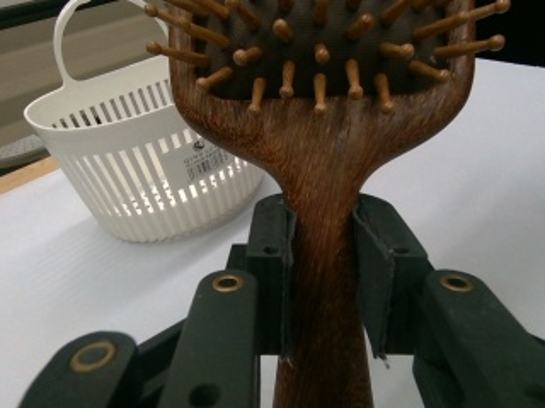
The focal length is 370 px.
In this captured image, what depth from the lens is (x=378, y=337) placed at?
7.6 cm

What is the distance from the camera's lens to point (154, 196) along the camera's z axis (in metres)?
0.250

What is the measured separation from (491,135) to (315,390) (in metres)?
0.321

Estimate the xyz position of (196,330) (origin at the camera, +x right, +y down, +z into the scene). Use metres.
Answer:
(-0.012, 0.020, 0.058)

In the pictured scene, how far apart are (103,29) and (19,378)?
1.347 meters

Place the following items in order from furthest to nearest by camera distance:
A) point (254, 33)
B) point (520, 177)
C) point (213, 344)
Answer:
point (520, 177) > point (254, 33) > point (213, 344)

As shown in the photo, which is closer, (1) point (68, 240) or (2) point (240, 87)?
(2) point (240, 87)

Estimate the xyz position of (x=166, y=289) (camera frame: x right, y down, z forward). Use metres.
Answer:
(-0.069, 0.056, 0.243)

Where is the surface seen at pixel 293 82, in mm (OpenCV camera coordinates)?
(5, -29, 86)

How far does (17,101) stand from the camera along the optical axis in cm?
121.2

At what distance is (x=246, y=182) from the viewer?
292 mm

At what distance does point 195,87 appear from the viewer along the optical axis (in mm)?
91

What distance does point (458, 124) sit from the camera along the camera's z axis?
344 mm

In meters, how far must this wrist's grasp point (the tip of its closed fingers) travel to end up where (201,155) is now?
0.153

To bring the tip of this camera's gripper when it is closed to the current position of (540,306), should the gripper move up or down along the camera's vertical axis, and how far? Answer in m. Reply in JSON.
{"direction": "down", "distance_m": 0.047}

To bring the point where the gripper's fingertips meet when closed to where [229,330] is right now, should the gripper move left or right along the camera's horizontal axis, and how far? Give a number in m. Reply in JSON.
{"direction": "left", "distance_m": 0.020}

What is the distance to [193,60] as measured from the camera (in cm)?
8.7

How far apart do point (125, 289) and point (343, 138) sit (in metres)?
0.211

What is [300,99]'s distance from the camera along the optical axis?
0.088 metres

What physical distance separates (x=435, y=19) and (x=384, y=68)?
1.8 centimetres

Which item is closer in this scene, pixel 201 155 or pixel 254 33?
pixel 254 33

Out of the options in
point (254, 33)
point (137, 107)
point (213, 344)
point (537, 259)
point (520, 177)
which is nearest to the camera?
point (213, 344)

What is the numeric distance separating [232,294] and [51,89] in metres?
1.456

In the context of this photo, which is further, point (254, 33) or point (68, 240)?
point (68, 240)

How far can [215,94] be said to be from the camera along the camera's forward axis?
90 mm

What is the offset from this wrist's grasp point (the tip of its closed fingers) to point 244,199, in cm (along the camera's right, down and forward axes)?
(-3.5, -1.1, 18.4)
